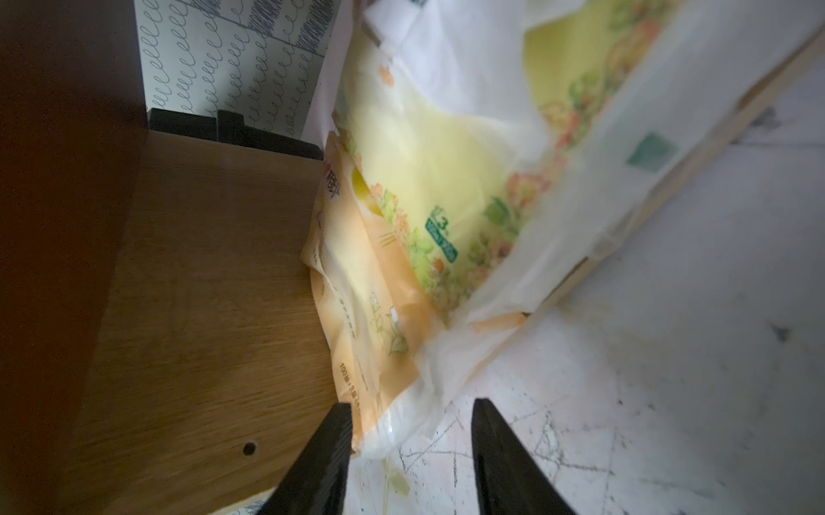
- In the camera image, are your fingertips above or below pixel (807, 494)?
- Above.
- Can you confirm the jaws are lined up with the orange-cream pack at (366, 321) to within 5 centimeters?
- Yes.
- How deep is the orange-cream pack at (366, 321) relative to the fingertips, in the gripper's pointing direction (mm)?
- 35 millimeters.
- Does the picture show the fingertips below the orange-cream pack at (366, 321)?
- Yes.
